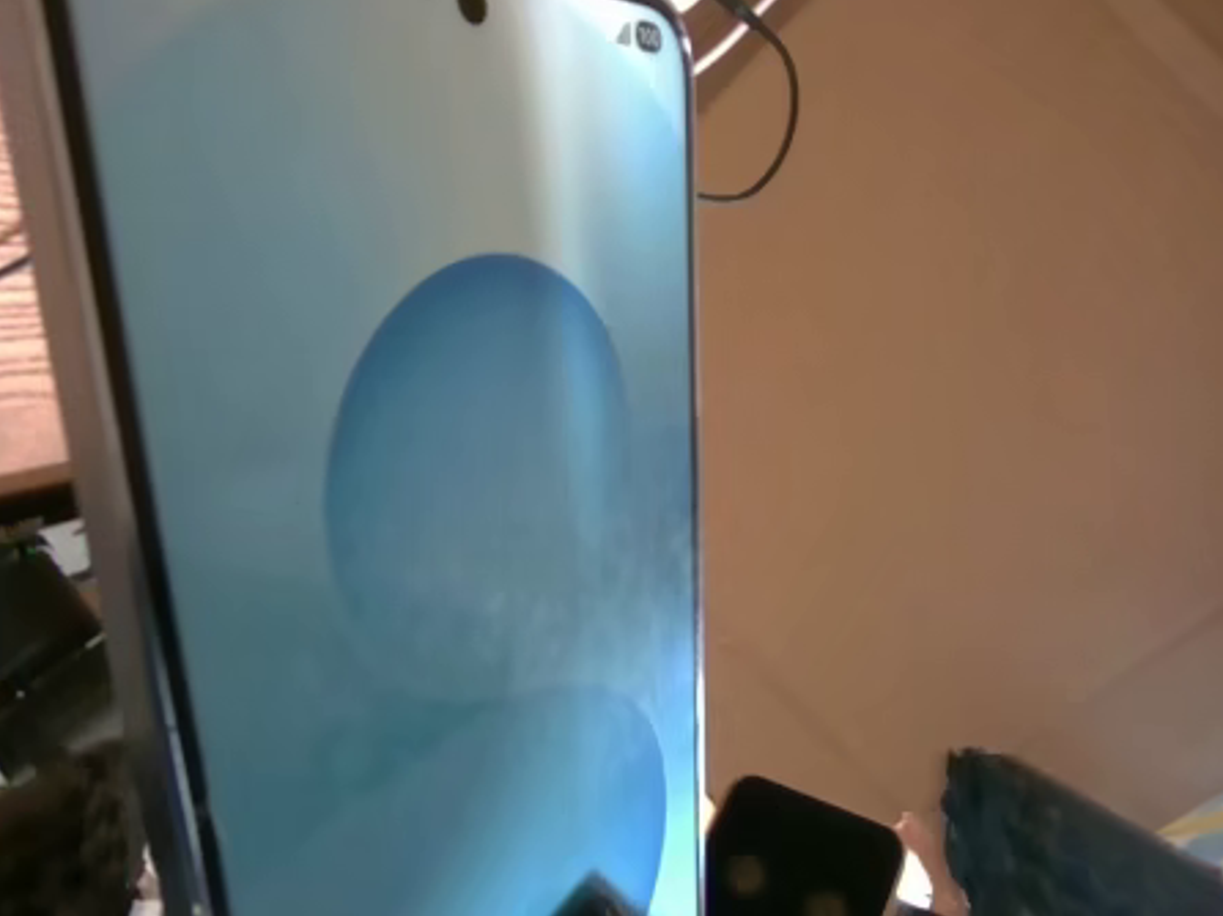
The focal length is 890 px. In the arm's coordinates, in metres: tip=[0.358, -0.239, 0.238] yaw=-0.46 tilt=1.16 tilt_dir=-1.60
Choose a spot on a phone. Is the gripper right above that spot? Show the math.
Phone: pixel (401, 473)
Spot straight below the gripper: (554, 789)
Error right in the image ≈ 0.012 m, ignoring height (the point only appears left of the landing spot because of the viewpoint)
Error up in the image ≈ 0.025 m
Image right, in the arm's axes = (cos(yaw), sin(yaw)) = (cos(-0.46), sin(-0.46)) = (0.896, -0.444)
Image up, in the arm's axes = (-sin(yaw), cos(yaw)) = (0.444, 0.896)
Move = error right · image right + error up · image up = 0.012 · (0.896, -0.444) + 0.025 · (0.444, 0.896) = (0.022, 0.017) m
New position = tip + move = (0.358, -0.239) + (0.022, 0.017) = (0.380, -0.222) m
Length of the move = √(0.022² + 0.017²) = 0.028 m
Lined up (within 0.02 m)? 0.028 ≥ 0.02, so no
